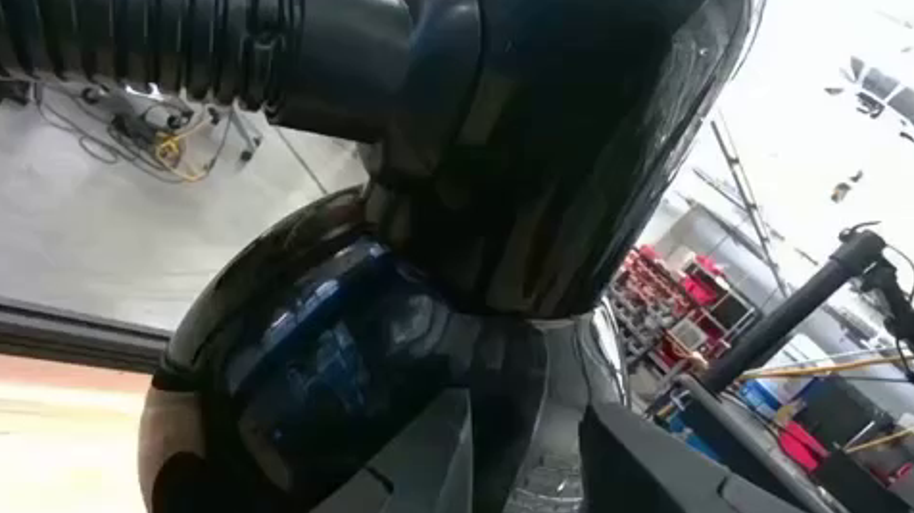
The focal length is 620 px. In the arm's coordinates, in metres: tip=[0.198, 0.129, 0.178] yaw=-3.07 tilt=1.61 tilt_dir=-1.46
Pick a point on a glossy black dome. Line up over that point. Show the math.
Glossy black dome: pixel (375, 383)
Spot straight below the gripper: (518, 434)
Offset right in the image ≈ -0.026 m
Offset up in the image ≈ 0.000 m
Image right, in the arm's axes = (cos(yaw), sin(yaw)) = (cos(-3.07), sin(-3.07)) = (-0.997, -0.072)
Image up, in the arm's axes = (-sin(yaw), cos(yaw)) = (0.072, -0.997)
Move = offset right × image right + offset up × image up = -0.026 × (-0.997, -0.072) + 0.000 × (0.072, -0.997) = (0.026, 0.002) m
Target = tip + move = (0.198, 0.129) + (0.026, 0.002) = (0.224, 0.131) m
Distance to move = √(0.026² + 0.002²) = 0.026 m
Lined up already (within 0.02 m)? 0.026 ≥ 0.02, so no
